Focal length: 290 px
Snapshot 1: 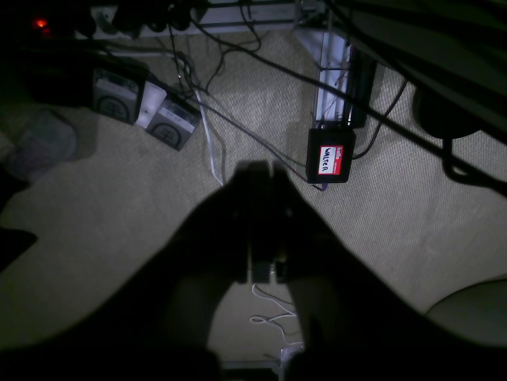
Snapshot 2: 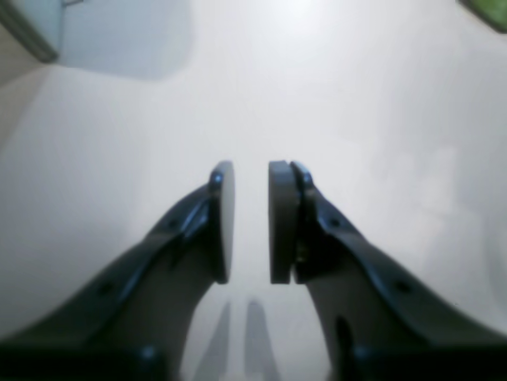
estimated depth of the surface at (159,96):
0.30 m
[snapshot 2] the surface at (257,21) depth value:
0.31 m
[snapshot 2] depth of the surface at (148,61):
0.33 m
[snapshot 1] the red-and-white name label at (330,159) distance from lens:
0.64 m
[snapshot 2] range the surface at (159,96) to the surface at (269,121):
0.13 m
